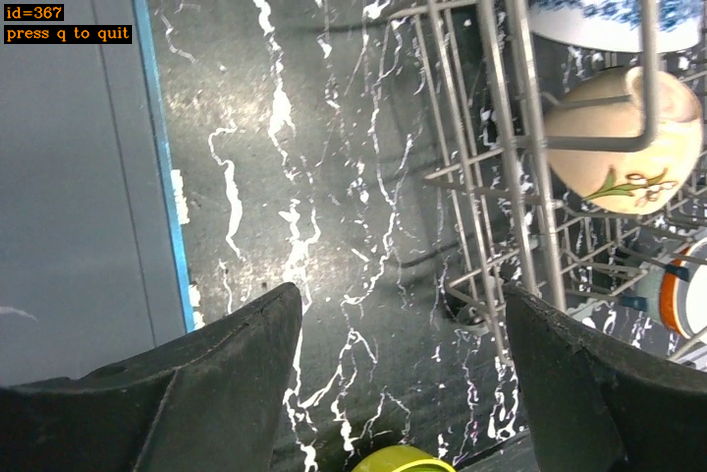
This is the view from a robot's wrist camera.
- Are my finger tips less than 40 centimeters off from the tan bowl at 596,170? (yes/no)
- yes
